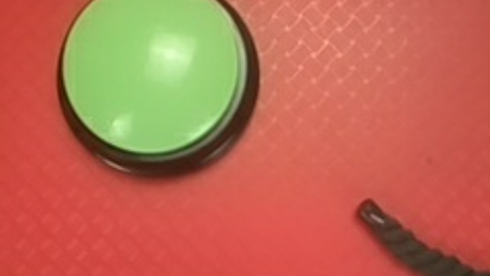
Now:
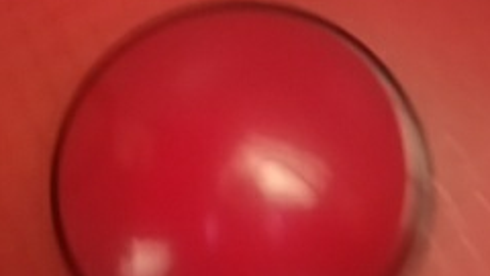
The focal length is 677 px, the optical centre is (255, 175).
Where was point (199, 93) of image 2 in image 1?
out of view
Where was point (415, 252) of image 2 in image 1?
out of view
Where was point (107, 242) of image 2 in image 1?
out of view
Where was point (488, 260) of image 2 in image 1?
out of view
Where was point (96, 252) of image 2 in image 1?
out of view
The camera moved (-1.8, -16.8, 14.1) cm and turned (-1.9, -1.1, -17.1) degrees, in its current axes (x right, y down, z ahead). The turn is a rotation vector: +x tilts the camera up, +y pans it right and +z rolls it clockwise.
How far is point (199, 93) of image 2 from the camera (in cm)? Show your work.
In image 1: out of view, so can't triangulate
Estimated depth: about 13.9 cm
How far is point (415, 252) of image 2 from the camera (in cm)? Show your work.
In image 1: out of view, so can't triangulate
Estimated depth: about 16.8 cm
